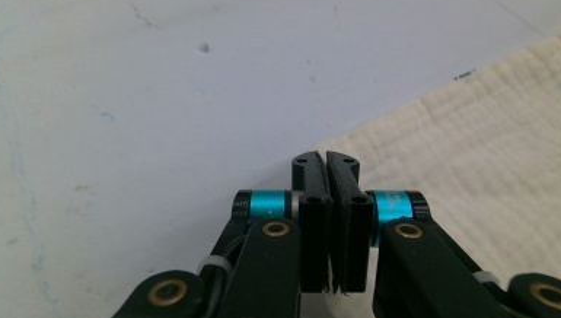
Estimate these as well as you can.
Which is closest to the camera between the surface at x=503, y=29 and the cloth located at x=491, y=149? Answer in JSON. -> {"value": "cloth located at x=491, y=149"}
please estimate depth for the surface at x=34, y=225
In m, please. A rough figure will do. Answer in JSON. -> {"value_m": 0.12}
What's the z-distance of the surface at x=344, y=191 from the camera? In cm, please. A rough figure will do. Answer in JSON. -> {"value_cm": 8}
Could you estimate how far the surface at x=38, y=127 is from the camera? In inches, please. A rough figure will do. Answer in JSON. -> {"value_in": 5}
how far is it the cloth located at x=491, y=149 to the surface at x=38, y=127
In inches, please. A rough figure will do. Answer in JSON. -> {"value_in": 8}
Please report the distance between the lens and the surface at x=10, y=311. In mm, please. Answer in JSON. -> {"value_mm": 101}
